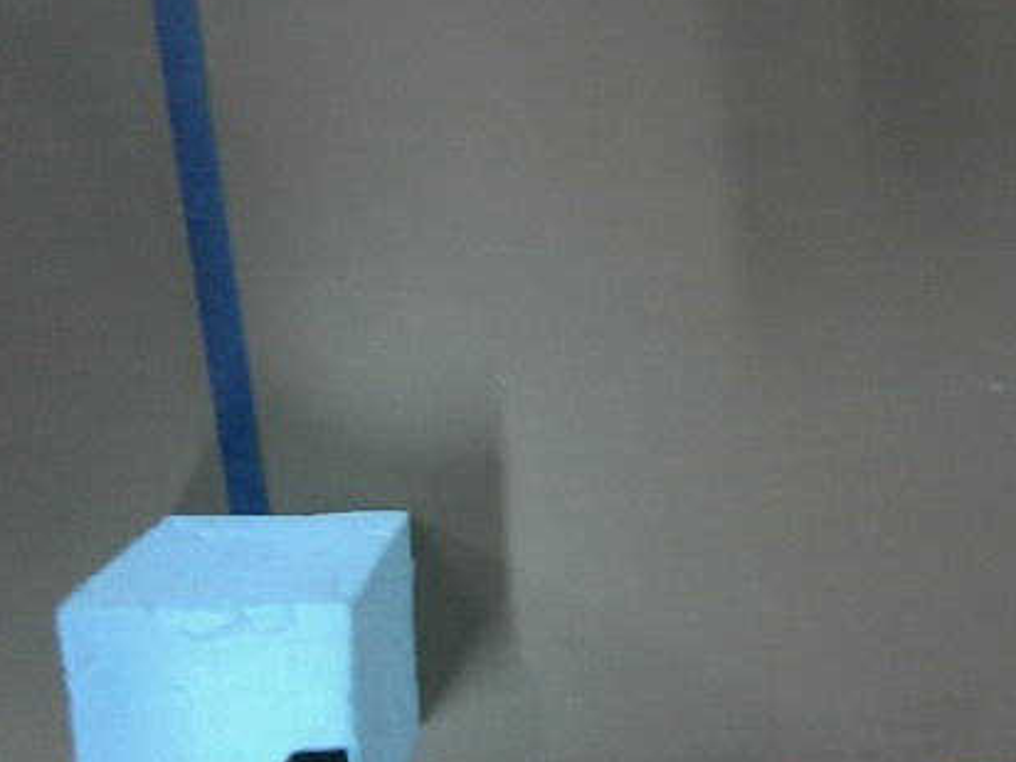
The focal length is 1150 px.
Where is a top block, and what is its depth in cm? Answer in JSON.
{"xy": [240, 639], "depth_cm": 22.4}
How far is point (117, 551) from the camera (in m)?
0.285
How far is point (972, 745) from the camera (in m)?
0.286
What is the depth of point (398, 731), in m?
0.265
